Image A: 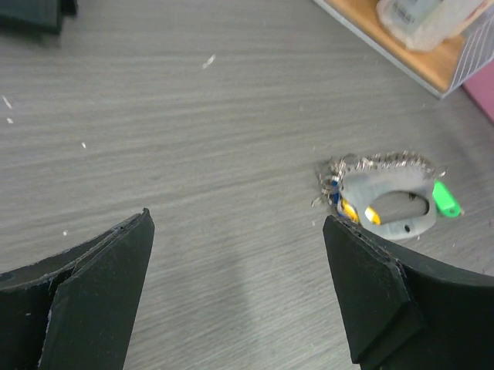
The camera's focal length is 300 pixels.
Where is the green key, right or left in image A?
Right.

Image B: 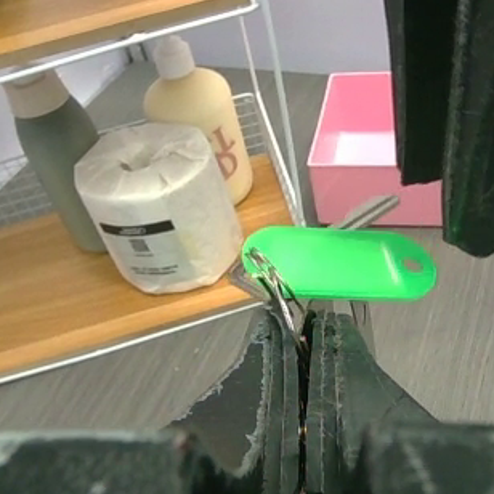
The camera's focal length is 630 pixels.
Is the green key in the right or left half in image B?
Right.

